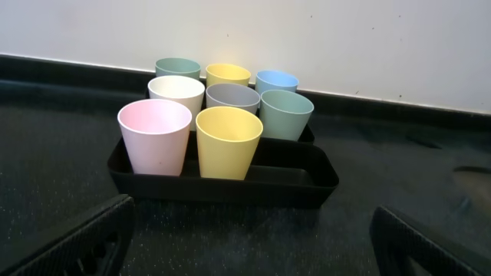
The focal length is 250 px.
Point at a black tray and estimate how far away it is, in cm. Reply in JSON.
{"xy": [270, 188], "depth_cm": 27.1}
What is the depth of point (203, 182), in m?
0.261
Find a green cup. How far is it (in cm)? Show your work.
Location: (178, 66)
Edges: (155, 65), (200, 70)
Span in pixels = sqrt((200 - 155)**2 + (70 - 65)**2) = 45 px
Real span ~ 7.4 cm
Depth = focal length * real span / span in pixels = 250 * 7.4 / 45 = 41.1 cm
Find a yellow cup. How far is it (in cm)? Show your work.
Location: (229, 126)
Edges: (225, 178), (230, 106)
Span in pixels = sqrt((230 - 225)**2 + (178 - 106)**2) = 72 px
Real span ~ 8.4 cm
Depth = focal length * real span / span in pixels = 250 * 8.4 / 72 = 29.2 cm
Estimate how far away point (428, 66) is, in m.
0.497
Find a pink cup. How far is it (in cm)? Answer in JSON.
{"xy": [154, 119], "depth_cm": 29.4}
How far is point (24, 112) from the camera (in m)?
0.384
